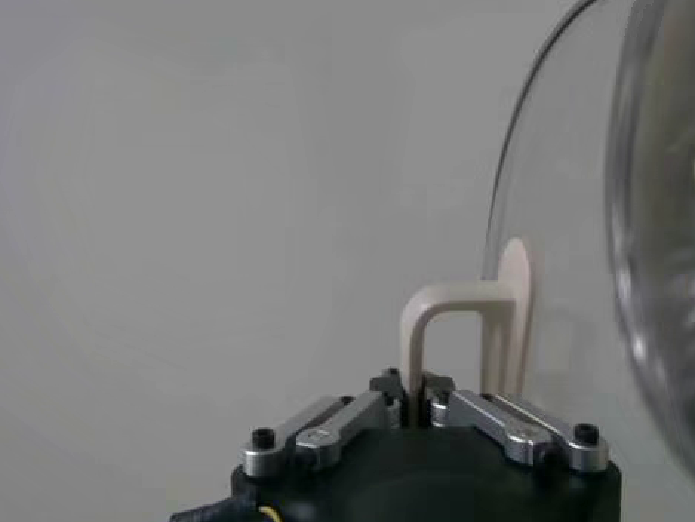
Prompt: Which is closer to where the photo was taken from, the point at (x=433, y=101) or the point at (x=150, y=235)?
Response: The point at (x=433, y=101), it seems.

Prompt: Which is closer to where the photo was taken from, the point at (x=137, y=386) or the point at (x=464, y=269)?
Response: The point at (x=464, y=269), it seems.

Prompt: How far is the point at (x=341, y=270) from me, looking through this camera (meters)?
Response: Its depth is about 0.573 m.

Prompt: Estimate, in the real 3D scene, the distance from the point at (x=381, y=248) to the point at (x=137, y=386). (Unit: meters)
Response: It comes to 0.370 m.

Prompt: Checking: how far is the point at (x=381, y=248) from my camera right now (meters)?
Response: Maybe 0.560 m.

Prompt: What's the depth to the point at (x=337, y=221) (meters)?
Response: About 0.567 m.

